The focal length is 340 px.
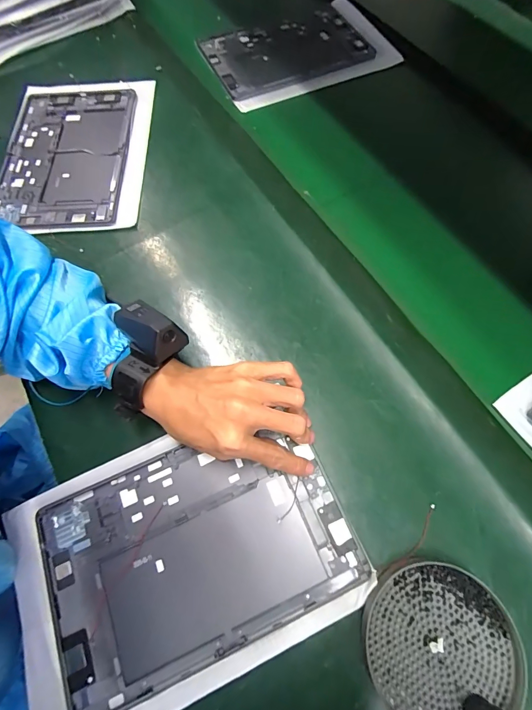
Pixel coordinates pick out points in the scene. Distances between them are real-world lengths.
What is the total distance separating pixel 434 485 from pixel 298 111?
0.541 meters

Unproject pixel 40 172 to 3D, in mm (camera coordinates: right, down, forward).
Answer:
(-315, -256, 470)

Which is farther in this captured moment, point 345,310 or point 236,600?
point 345,310

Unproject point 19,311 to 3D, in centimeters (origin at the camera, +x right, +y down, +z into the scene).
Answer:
(-23.2, -4.2, 32.0)

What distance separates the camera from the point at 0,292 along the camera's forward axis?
312 mm

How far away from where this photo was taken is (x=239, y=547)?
11.81 inches

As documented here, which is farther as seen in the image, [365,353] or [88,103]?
[88,103]

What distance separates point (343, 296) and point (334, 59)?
0.439 m

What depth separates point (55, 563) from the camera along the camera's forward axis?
0.301 metres

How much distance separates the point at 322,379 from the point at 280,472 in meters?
0.101

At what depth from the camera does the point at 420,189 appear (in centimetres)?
44.8

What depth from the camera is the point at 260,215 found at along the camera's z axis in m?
0.425

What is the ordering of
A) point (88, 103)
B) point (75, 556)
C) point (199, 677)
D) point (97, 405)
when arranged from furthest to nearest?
point (88, 103)
point (97, 405)
point (75, 556)
point (199, 677)

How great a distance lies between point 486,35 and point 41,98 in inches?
30.50

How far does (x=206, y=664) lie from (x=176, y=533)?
3.79 inches

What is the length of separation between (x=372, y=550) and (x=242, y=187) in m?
0.435

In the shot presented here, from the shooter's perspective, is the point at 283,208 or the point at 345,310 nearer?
the point at 345,310

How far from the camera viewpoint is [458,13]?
628 mm

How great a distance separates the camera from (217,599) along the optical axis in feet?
0.944

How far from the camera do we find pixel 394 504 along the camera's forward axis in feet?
1.007

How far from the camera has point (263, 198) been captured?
430mm

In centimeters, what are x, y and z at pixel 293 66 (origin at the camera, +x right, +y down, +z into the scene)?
(4.5, -46.9, 53.8)

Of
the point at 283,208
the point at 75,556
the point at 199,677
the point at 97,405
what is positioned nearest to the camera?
the point at 199,677
